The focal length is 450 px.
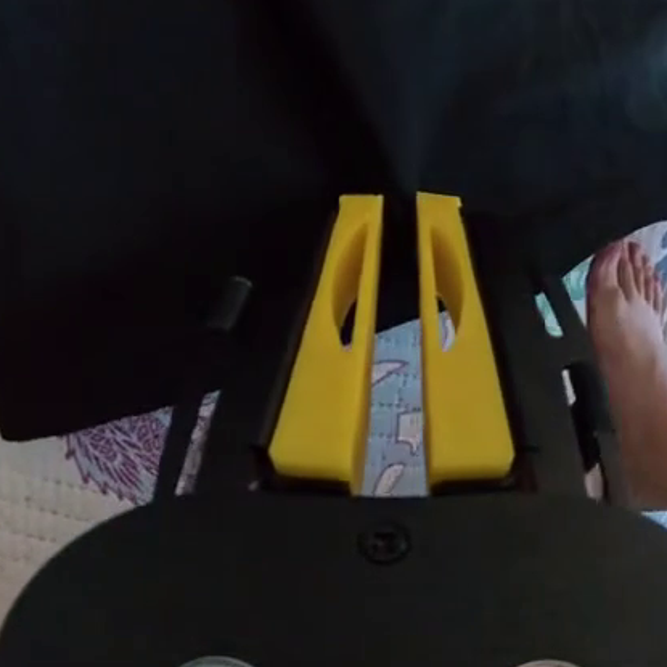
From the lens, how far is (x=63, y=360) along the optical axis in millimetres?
138

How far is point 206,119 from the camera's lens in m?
0.14

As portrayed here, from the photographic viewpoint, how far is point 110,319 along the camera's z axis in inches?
5.55

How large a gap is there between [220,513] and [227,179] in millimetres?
121

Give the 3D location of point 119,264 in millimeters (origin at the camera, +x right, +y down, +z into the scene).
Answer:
(-70, -19, 139)

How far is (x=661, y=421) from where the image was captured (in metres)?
0.29

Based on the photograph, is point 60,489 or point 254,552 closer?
point 254,552

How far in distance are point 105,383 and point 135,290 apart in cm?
3.3

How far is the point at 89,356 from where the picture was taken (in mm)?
142

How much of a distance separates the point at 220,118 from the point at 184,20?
0.04 m

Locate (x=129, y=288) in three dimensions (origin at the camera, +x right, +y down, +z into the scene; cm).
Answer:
(-6.7, -1.1, 14.3)

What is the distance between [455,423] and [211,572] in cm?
4.2

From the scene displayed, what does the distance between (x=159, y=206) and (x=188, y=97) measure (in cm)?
3.9

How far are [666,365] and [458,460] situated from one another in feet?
1.05

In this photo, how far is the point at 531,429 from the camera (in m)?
0.07

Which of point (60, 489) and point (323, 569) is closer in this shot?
point (323, 569)

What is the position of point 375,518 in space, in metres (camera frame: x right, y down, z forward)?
(0.005, 0.025, 0.059)

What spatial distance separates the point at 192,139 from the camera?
14.2cm

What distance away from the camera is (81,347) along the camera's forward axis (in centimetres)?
14.0

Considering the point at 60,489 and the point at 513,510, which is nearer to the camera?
the point at 513,510

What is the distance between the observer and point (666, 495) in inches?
12.04
